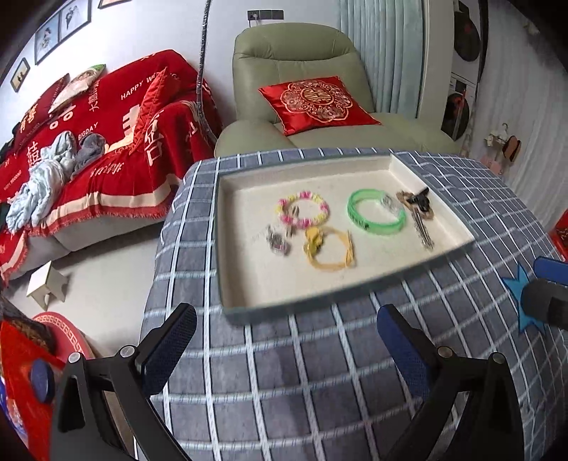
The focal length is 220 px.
> Quick check: how far is pixel x=258, y=74 from the shallow cream tray at x=234, y=198? No need to be exact. Reply in plain English.
Pixel x=258, y=74 and the shallow cream tray at x=234, y=198 are 38 in apart.
> Determine whether the shallow cream tray at x=234, y=198 is positioned at a distance of less than 29 in from the camera. Write 1 for yes and 0 for no.
1
> Is the green armchair at x=302, y=71 further away from the camera than the dark brown clip at x=417, y=202? Write 1 for yes and 0 for no.
1
> Along the viewing direction, how far away is pixel x=166, y=155? No need to be exact. Reply in plain English.
The distance from the camera to pixel x=166, y=155 is 26 in.
> distance camera pixel x=268, y=82
No need to be exact. Reply in plain English.
Measured from the camera, pixel x=268, y=82 is 35 in away.
> Estimate, in the real 3D scene, the distance from the dark brown clip at x=417, y=202 to the green armchair at x=302, y=71. No need to be exact. Reply in plain English.
The dark brown clip at x=417, y=202 and the green armchair at x=302, y=71 are 41 in apart.
